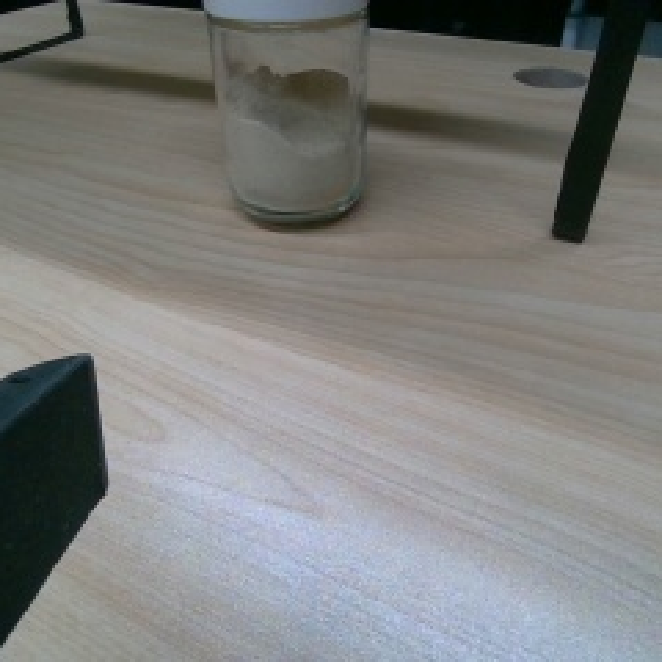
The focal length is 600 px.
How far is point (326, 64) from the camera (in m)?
0.215
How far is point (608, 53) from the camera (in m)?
0.202
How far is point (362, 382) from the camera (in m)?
0.185
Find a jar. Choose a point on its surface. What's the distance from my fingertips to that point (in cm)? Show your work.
Where the fingertips would meet: at (383, 365), depth ≈ 11.2 cm
Jar: at (291, 131), depth ≈ 22.6 cm
Forward = object depth - fingertip depth = 22.6 - 11.2 = 11.4 cm
Right of the fingertips ≈ -2.6 cm
Down from the fingertips ≈ -8.2 cm
Total distance = sqrt(forward^2 + right^2 + down^2) = sqrt(11.4^2 + (-2.6)^2 + (-8.2)^2) = 14.3 cm
